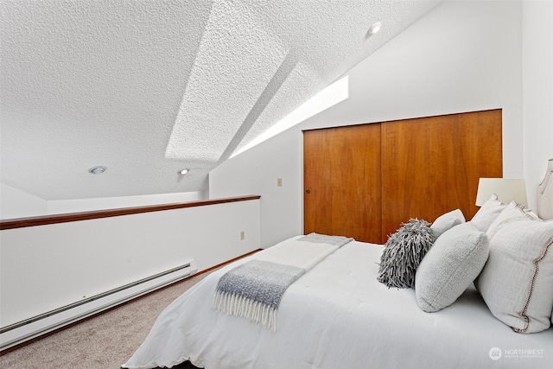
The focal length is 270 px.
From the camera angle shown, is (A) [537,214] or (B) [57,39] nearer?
(B) [57,39]

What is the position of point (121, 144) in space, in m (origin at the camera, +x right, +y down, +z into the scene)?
(-1.43, -0.37, 2.49)

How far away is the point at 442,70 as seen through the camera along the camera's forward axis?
9.27ft

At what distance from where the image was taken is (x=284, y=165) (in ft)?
12.4

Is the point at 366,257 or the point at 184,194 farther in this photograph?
the point at 184,194

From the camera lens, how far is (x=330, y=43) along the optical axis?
2682mm

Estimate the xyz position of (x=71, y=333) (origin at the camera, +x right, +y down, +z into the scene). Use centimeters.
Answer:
(-141, 102, 187)

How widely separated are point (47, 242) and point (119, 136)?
989 millimetres

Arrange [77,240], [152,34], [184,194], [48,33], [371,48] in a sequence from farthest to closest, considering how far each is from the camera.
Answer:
[184,194] > [371,48] > [77,240] > [152,34] > [48,33]

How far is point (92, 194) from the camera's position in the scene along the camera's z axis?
10.3ft

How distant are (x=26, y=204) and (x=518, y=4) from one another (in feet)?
16.9

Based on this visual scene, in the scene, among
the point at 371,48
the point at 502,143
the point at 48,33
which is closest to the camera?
the point at 48,33

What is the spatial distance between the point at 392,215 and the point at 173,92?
2588 mm

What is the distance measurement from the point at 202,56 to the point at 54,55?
2.89 ft

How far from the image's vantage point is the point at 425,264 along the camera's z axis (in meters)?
1.21

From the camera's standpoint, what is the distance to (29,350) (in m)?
1.69

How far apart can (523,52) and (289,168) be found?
103 inches

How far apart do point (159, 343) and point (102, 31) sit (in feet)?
5.74

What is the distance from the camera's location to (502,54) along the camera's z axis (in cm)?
257

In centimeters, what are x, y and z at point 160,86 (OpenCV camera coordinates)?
(-89, -75, 207)

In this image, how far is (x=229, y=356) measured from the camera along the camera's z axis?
1.30m

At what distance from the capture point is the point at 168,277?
8.55 feet

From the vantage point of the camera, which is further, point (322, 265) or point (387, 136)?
point (387, 136)
